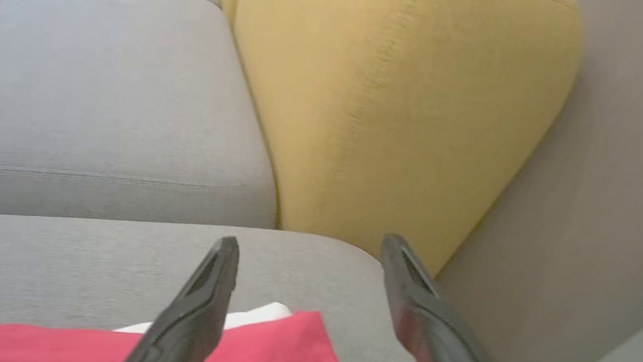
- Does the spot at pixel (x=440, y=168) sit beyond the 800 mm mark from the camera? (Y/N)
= N
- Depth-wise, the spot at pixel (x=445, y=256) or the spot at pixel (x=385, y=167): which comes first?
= spot at pixel (x=385, y=167)
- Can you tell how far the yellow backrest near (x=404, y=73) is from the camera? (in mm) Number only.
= 393
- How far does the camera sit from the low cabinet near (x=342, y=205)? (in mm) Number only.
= Low cabinet not visible
